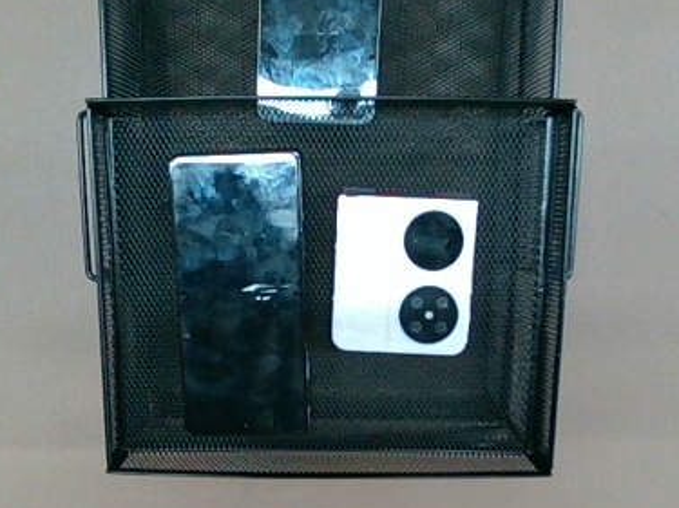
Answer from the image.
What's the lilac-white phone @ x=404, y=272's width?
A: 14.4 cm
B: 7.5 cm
B
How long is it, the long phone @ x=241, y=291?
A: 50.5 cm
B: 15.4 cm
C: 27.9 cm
B
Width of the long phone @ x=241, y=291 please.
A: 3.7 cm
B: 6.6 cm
B
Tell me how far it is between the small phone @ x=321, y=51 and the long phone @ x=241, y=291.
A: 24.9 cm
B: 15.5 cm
B
